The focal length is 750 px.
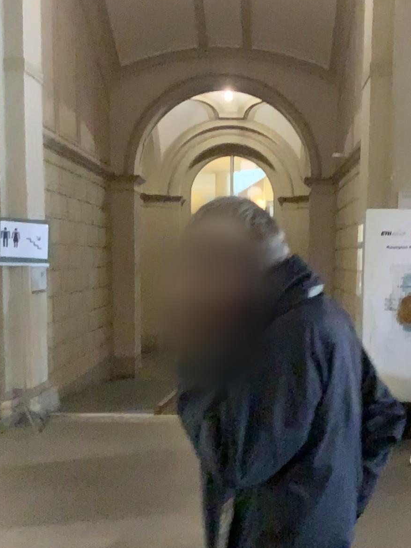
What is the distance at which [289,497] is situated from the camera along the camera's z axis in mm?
1405

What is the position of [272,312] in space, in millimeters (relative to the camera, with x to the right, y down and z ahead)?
(134, 76, 1487)

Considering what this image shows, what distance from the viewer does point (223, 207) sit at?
152 centimetres

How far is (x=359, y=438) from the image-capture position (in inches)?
60.8

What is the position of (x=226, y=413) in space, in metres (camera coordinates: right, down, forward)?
(0.04, 0.26, 1.35)

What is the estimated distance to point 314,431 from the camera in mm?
1393

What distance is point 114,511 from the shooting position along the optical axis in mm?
4362

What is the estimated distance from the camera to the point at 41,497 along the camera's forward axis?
15.1 feet

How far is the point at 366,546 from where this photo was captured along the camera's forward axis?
3846 millimetres

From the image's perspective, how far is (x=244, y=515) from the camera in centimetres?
143

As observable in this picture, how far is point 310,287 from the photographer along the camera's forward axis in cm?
152

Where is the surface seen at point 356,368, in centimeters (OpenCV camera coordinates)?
(30, 19, 147)
